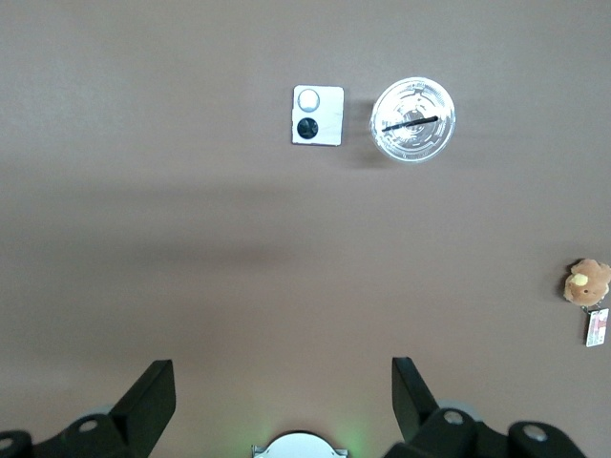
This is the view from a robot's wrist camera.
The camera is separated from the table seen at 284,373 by 678 millimeters.
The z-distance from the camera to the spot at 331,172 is 584 millimeters.
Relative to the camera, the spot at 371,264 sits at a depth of 620 millimeters.
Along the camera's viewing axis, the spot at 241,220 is 608 millimeters out.
